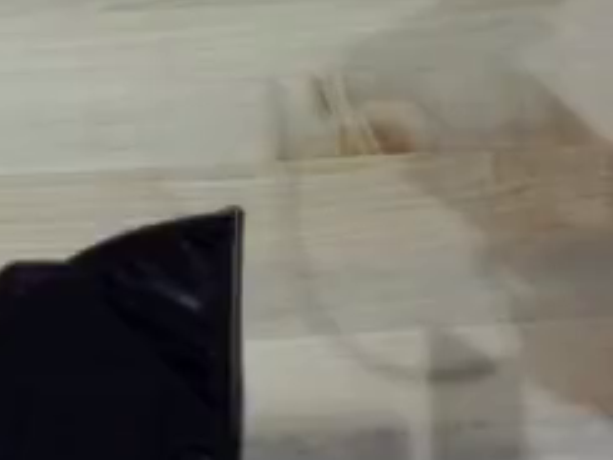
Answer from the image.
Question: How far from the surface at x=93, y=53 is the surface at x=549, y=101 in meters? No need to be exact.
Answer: 0.25 meters

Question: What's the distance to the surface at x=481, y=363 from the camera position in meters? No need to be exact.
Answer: 0.47 meters

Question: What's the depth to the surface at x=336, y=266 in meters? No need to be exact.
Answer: 0.47 meters

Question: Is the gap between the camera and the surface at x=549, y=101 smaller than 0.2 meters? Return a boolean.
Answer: false

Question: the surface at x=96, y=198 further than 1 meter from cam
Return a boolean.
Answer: false

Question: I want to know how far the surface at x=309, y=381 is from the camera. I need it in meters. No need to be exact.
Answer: 0.45 meters

